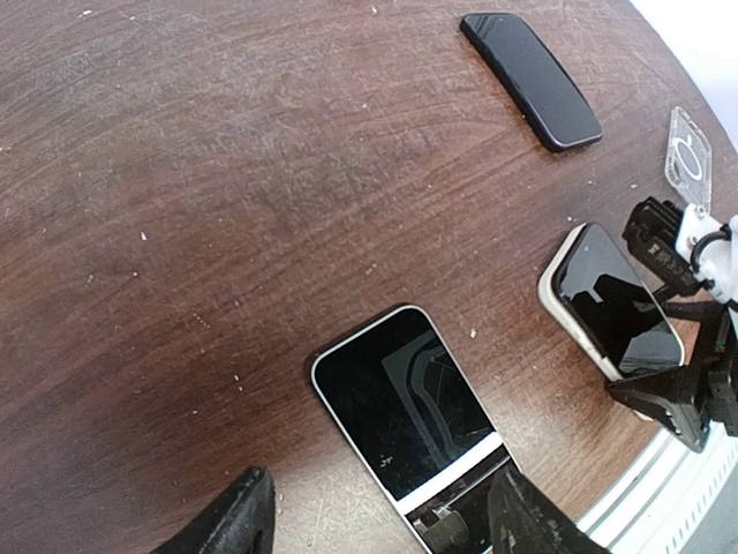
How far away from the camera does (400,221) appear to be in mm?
225

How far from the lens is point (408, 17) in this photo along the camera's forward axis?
0.897 ft

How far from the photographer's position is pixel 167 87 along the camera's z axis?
8.24 inches

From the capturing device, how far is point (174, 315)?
0.18m

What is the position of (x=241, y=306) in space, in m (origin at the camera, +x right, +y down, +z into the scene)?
(-0.071, 0.009, 0.192)

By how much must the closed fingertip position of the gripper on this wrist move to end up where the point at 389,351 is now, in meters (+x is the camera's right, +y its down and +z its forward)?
(0.004, -0.020, 0.107)

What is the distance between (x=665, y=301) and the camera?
0.829 ft

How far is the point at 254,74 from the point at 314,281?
0.493ft

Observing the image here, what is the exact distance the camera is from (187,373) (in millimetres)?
178

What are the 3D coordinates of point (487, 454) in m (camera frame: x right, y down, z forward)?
(0.060, 0.093, 0.199)

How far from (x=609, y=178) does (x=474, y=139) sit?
0.439 ft

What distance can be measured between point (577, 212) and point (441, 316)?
0.468ft

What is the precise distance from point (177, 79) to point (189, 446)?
229 millimetres

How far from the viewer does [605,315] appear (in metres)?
0.23

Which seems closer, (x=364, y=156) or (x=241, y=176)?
(x=241, y=176)

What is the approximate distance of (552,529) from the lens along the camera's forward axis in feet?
0.20

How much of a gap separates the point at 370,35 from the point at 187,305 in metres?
0.24

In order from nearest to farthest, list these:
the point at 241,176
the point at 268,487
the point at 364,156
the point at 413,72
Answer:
the point at 268,487 < the point at 241,176 < the point at 364,156 < the point at 413,72

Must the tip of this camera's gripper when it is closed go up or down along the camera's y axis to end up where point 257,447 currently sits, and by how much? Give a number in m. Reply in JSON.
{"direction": "down", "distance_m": 0.027}

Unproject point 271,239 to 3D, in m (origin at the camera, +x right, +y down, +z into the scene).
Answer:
(-0.059, -0.027, 0.204)

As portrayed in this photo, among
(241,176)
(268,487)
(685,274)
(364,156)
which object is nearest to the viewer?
(268,487)

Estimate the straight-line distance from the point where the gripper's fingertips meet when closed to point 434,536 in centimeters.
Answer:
12.3

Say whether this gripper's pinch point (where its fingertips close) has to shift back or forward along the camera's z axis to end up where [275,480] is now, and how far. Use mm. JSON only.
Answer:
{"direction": "forward", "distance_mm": 83}

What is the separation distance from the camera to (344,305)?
20.6 cm

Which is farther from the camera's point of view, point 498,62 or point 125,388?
point 498,62

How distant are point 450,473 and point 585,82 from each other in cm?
36.7
